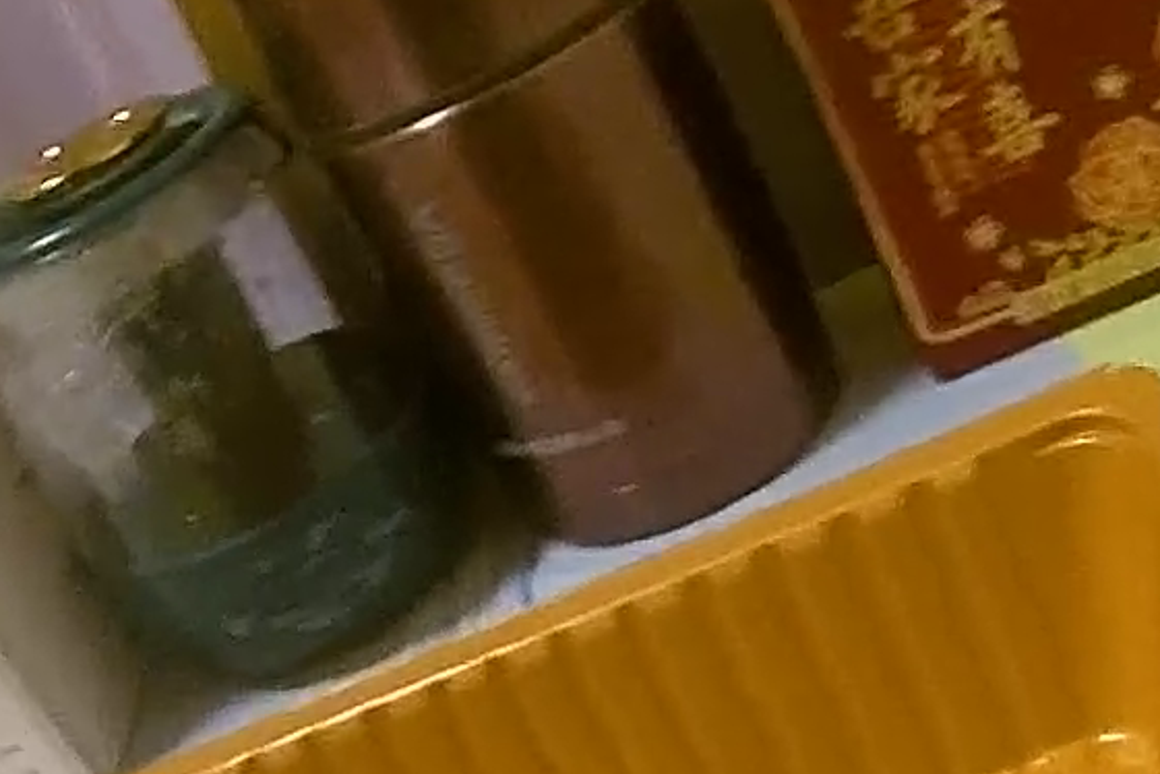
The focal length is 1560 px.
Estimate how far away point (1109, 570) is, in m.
0.294
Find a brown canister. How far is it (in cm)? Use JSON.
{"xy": [480, 42], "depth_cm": 38.2}
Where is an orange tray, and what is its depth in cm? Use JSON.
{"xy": [1043, 640], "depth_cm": 30.4}
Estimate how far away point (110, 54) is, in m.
1.275
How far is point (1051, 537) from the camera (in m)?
0.296
